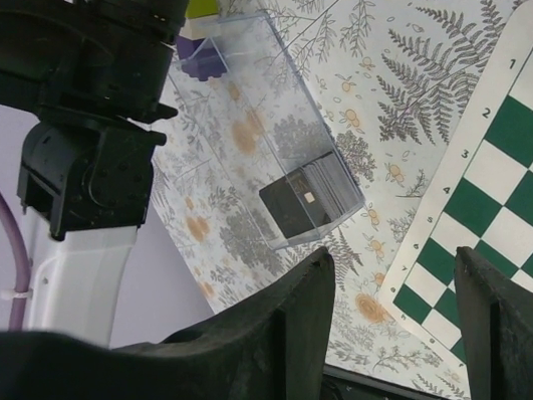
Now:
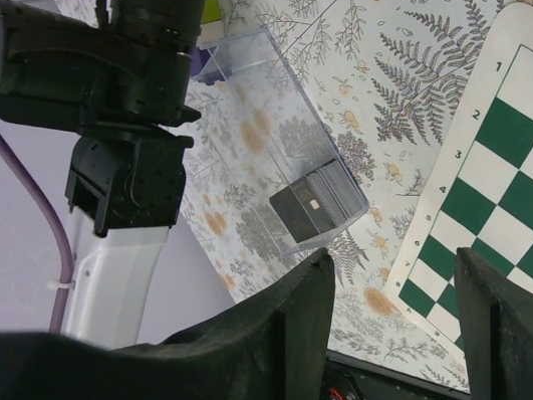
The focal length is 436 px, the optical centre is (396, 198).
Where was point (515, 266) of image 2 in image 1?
[519, 269]
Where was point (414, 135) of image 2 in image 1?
[418, 134]
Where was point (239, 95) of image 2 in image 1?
[232, 94]
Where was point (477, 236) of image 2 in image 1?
[480, 238]
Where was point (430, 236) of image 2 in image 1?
[430, 239]
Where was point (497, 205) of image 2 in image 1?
[503, 206]
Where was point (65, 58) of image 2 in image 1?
moved
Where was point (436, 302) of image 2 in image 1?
[433, 307]
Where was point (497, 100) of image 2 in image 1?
[509, 97]
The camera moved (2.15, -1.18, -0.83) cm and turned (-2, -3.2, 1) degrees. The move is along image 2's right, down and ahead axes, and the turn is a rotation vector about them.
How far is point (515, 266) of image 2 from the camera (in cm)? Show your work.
Same point in image 1: (519, 269)
Lens distortion: small
Without the rotation = (519, 269) rotated by (2, 3.2, -1) degrees = (546, 252)
Shift in x = 546 − 515 = 31 px
Pixels from centre = 546 − 396 = 150 px
Depth = (focal length × move right − pixels from centre × move ahead) ÷ shift = (436 × 2.15 − 150 × (-0.83)) ÷ 31 = (937.4 − (-124.5)) ÷ 31 = 1061.9 ÷ 31 = 34.3 cm
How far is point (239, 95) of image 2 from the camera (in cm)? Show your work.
Same point in image 1: (232, 94)
Lens distortion: small
Without the rotation = (232, 94) rotated by (2, 3.2, -1) degrees = (256, 83)
Shift in x = 256 − 239 = 17 px
Pixels from centre = 256 − 396 = -140 px
Depth = (focal length × move right − pixels from centre × move ahead) ÷ shift = (436 × 2.15 − (-140) × (-0.83)) ÷ 17 = (937.4 − 116.2) ÷ 17 = 821.2 ÷ 17 = 48.3 cm
